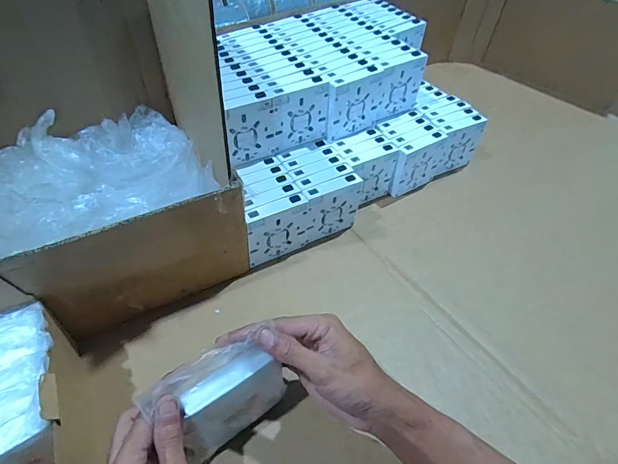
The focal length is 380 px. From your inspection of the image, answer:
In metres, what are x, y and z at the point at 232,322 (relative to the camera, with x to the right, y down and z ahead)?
(-0.092, 0.108, 0.444)

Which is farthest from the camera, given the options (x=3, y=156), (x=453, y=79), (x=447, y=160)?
(x=453, y=79)

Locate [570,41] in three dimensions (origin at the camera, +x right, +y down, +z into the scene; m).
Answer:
(0.519, -0.382, 0.808)

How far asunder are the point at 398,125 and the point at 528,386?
39.1 centimetres

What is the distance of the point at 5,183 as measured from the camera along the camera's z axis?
0.397m

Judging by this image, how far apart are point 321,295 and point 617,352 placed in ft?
1.079

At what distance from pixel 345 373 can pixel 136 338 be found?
26.0 cm

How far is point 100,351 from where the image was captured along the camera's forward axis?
40.4cm

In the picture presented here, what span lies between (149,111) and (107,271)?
12.24 inches

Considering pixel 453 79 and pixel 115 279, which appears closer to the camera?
pixel 115 279

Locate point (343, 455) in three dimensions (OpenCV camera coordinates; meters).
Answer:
(0.030, 0.208, 0.355)

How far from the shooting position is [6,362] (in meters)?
0.295

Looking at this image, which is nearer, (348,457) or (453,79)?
(348,457)

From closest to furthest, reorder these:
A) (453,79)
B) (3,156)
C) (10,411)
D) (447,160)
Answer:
(10,411)
(3,156)
(447,160)
(453,79)

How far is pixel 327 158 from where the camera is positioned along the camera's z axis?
0.540 metres

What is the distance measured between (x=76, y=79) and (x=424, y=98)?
21.66 inches

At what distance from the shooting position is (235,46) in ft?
1.857

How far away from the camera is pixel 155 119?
0.577 meters

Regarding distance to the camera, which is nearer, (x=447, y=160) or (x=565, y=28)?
(x=447, y=160)

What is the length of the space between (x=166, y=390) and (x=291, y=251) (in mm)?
272

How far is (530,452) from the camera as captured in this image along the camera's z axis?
0.378m

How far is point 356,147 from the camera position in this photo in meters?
0.562

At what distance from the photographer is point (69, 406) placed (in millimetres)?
352
